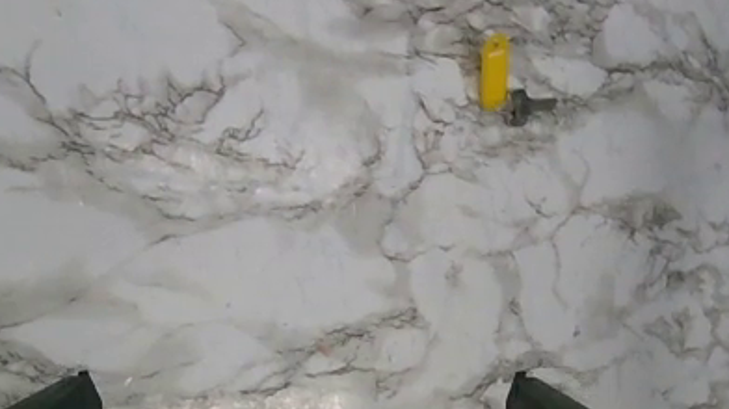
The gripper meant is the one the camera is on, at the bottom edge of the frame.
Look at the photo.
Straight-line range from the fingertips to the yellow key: 14.5 in.
